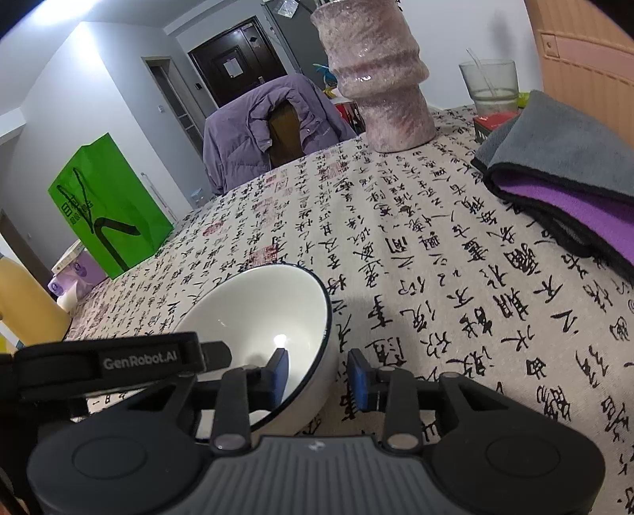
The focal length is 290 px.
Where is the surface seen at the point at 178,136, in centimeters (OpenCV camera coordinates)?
(-156.4, -168.3, 275.8)

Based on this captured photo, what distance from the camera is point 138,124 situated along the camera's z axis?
81.95 inches

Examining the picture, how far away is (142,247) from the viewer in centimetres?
51.9

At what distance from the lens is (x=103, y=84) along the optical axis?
1715mm

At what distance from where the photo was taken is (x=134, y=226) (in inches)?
19.29

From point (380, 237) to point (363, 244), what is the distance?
0.017m

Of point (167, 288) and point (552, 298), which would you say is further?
point (167, 288)

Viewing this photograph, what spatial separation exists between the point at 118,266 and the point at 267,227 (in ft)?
1.362

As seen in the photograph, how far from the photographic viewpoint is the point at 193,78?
336.3 cm

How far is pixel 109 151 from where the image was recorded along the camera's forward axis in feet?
1.434

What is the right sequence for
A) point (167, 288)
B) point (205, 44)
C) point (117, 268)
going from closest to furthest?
1. point (167, 288)
2. point (117, 268)
3. point (205, 44)

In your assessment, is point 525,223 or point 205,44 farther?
point 205,44

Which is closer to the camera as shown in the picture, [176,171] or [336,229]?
[336,229]

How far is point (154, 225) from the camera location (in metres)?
0.544

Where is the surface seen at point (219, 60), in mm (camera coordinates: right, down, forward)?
(-1510, -3478, 3383)

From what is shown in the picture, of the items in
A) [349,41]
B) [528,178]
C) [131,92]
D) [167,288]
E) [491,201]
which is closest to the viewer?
[528,178]

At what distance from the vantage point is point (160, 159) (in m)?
2.354

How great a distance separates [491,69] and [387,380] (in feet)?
1.419

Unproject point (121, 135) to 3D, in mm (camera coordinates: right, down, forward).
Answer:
(-1887, -1450, 2106)

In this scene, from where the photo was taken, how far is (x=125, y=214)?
0.471 meters

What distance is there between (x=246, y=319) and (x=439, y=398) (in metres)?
0.140

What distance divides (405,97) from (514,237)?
10.57 inches

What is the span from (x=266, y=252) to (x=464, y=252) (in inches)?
8.28
